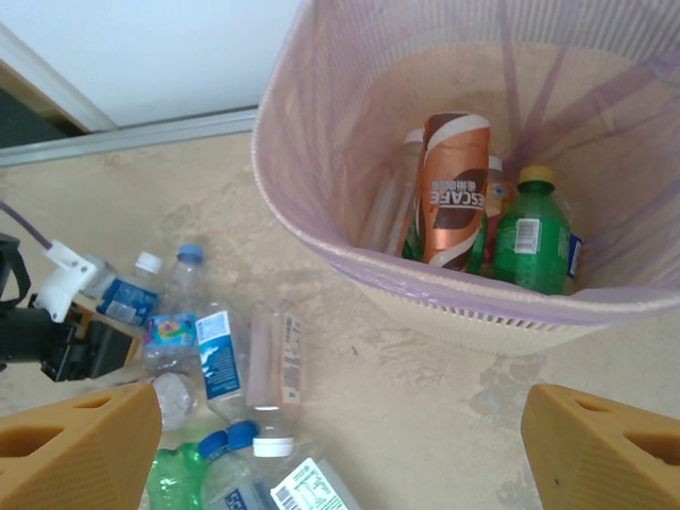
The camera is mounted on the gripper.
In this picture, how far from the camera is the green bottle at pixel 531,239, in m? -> ~0.355m
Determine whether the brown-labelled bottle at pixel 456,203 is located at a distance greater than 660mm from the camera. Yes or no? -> no
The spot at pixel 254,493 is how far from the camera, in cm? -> ~40.1cm
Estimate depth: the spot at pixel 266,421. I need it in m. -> ~0.423m
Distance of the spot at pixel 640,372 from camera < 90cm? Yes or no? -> yes
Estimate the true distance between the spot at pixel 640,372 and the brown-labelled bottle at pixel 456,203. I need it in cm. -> ~26.5cm
